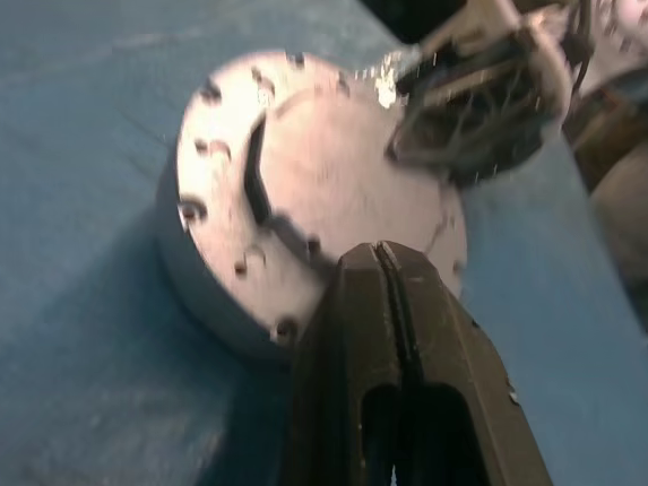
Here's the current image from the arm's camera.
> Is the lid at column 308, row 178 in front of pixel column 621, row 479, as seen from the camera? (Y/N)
Y
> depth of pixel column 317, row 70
13.8 centimetres
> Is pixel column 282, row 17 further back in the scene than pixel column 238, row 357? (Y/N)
Y
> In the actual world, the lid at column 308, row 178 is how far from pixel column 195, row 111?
3.2 centimetres
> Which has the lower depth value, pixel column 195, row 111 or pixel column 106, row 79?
pixel column 195, row 111
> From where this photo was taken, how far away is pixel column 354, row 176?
12.4 centimetres
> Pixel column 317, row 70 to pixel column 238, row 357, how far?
8.9 centimetres
